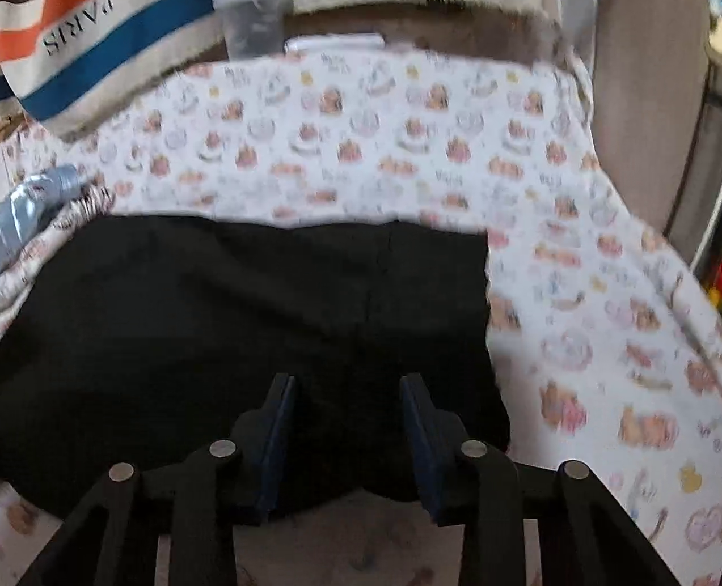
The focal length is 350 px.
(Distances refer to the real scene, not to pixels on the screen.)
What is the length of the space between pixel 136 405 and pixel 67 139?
0.57 meters

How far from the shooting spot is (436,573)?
4.08 inches

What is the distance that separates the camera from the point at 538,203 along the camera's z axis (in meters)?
0.34

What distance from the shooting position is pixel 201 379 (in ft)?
0.50

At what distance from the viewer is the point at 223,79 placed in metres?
0.38

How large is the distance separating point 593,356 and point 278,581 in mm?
206

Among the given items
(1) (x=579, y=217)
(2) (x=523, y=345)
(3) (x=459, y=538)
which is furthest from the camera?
(1) (x=579, y=217)

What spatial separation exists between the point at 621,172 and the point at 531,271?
0.22 metres

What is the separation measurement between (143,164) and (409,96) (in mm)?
375

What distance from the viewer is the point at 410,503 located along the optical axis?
0.13 metres

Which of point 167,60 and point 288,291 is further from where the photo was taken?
point 167,60

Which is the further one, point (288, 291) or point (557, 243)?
point (557, 243)

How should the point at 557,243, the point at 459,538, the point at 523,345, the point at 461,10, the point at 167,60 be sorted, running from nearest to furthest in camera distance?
the point at 459,538, the point at 523,345, the point at 557,243, the point at 167,60, the point at 461,10

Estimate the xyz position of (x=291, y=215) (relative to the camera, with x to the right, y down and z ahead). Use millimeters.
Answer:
(-64, -72, 310)

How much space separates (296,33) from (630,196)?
0.48 m

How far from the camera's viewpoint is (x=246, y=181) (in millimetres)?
380

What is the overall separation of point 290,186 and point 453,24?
38.0cm

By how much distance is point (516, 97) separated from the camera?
36.4cm

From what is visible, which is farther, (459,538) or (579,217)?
(579,217)

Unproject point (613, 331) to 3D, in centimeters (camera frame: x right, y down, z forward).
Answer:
(17.4, 2.6, 19.3)

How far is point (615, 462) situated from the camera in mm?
126

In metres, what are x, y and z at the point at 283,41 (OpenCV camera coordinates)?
(-0.102, -0.341, 0.373)

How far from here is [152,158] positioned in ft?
1.32
